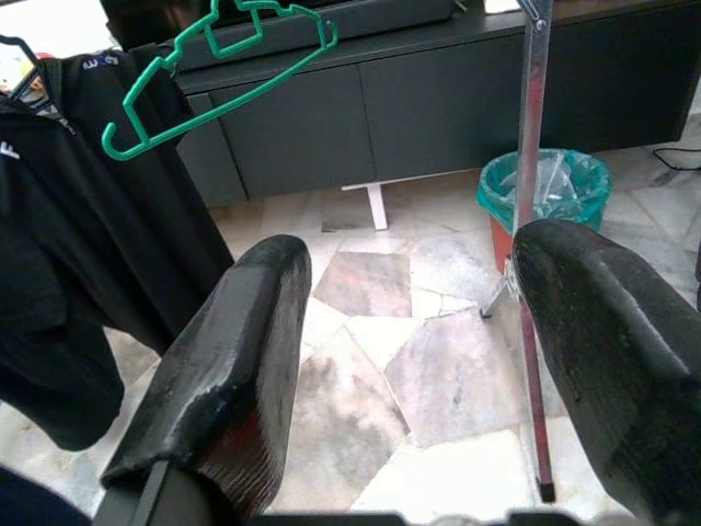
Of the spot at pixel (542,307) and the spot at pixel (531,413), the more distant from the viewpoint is the spot at pixel (531,413).
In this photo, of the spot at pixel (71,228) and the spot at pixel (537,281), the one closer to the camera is the spot at pixel (537,281).
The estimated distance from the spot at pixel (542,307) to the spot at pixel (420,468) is 75.1 cm.
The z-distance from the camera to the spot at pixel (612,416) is 6.7 cm.
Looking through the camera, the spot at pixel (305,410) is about 87.1 cm away.
